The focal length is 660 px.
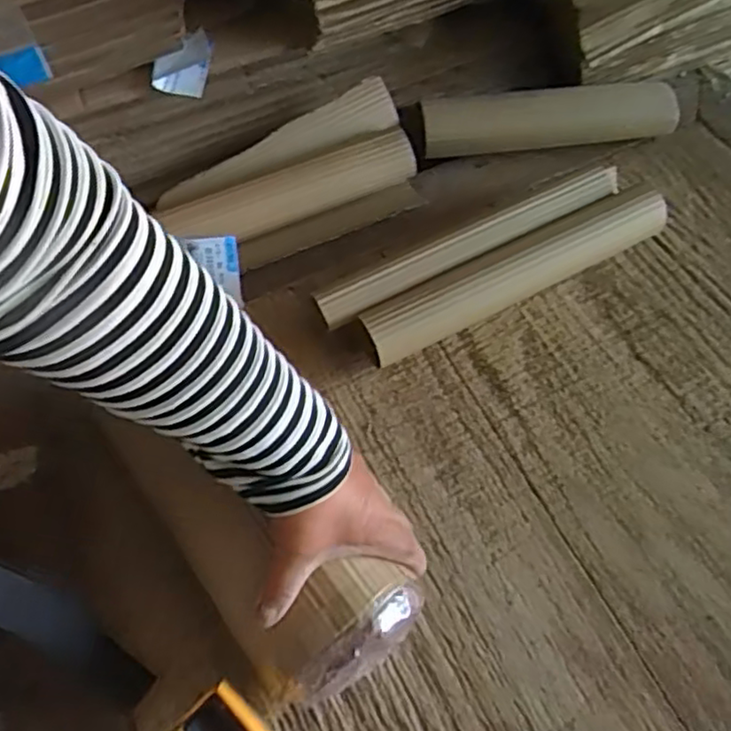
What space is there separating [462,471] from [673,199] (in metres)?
0.429

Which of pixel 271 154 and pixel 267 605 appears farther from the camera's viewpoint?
pixel 271 154

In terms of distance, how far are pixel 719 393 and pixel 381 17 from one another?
53.7 cm

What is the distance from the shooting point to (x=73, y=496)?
639mm

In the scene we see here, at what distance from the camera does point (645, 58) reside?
85.1 centimetres

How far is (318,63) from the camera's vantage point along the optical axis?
75.6 cm

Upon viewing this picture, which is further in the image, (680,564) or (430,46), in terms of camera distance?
(430,46)

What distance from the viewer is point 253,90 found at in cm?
76.7

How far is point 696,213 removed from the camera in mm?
755

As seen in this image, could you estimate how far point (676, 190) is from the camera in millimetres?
775

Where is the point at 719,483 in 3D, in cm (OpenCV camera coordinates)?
(31.8, 10.6, 59.2)

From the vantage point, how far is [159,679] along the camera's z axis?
527mm

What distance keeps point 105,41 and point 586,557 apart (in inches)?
27.17

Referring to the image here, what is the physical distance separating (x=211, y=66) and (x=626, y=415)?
1.950ft

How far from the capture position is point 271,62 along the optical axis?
75.2 centimetres

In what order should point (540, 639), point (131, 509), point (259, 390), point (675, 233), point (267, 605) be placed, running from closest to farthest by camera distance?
point (259, 390), point (267, 605), point (540, 639), point (131, 509), point (675, 233)

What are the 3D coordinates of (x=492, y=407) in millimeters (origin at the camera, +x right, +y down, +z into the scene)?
(123, 40, 639)

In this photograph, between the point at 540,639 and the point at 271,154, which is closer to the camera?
the point at 540,639

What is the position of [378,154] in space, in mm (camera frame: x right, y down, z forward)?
(15, -232, 725)

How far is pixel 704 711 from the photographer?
0.498m

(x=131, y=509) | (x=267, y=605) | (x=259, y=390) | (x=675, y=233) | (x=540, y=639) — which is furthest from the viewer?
(x=675, y=233)

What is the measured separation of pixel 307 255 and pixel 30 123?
1.538ft

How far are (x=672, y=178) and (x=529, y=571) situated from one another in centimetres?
50.8
